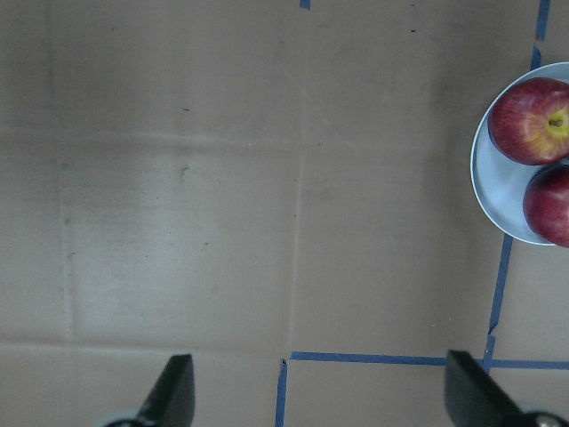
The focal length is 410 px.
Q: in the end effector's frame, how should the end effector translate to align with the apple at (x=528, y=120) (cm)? right by 19.5 and up by 11.8
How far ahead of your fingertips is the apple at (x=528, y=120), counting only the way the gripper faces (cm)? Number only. 21.0
